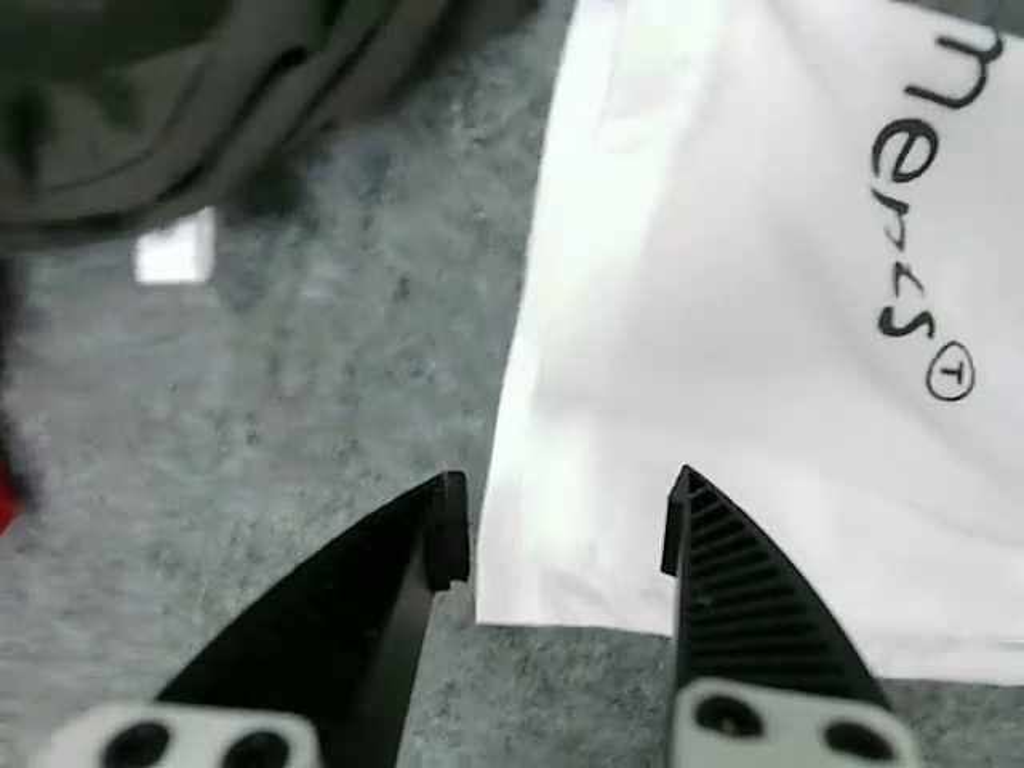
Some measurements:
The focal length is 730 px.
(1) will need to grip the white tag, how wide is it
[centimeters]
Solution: 1.1 cm.
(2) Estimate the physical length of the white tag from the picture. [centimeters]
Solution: 1.5 cm.
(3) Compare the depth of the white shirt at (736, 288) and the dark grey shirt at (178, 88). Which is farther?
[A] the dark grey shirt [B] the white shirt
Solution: B
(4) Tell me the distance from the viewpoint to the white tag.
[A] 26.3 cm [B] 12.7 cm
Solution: B
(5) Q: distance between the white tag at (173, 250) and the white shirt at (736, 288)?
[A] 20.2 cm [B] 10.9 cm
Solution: B
